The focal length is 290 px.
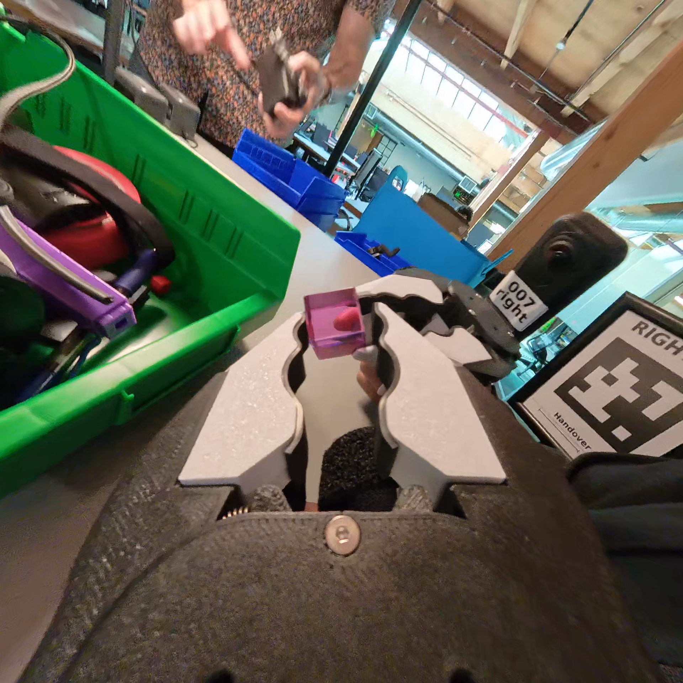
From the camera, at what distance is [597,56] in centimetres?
358.0

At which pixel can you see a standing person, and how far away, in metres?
(240,55), 0.481 metres

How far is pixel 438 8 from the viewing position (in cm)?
401.7

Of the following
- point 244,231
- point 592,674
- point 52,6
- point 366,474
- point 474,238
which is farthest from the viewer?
point 474,238

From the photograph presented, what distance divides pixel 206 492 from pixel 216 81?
0.93 metres

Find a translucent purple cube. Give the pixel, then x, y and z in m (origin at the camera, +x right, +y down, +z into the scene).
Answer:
(332,327), at (-0.004, -0.006, 0.126)

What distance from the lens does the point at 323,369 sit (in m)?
0.28

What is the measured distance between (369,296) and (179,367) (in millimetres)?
107

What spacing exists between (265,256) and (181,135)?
0.55 metres

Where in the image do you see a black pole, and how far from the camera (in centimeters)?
[376,74], 124.7 centimeters

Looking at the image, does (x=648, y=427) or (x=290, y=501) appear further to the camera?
(x=648, y=427)

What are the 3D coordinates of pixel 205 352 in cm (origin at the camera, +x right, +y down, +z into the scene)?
(-7.9, 0.6, 16.6)

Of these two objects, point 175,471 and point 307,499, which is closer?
point 175,471

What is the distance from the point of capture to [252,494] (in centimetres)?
6.4

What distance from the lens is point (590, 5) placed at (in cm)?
308.0

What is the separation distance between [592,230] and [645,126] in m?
1.69

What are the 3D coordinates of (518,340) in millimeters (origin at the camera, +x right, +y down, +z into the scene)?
(141, -1, 229)

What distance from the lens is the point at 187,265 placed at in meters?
0.24

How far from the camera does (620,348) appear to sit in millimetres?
521

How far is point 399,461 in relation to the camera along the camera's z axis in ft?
0.23

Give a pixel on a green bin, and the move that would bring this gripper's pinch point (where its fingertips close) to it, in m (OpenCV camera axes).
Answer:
(221, 236), offset (-0.095, -0.066, 0.075)

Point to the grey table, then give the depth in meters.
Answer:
(325,255), 0.525 meters
